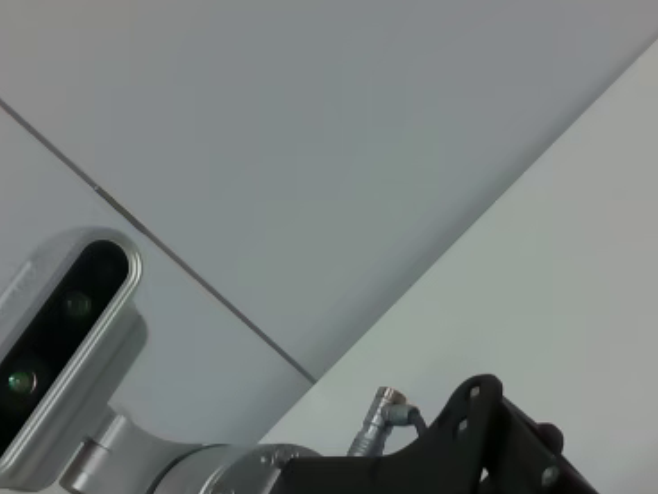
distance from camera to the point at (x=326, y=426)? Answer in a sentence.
The camera is 752mm from the point at (x=326, y=426).
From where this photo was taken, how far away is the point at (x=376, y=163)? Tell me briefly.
795mm from the camera.
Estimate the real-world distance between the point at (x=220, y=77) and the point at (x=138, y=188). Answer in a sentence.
My estimate is 94mm.
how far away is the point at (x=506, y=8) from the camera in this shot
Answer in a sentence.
I'd say 792mm.
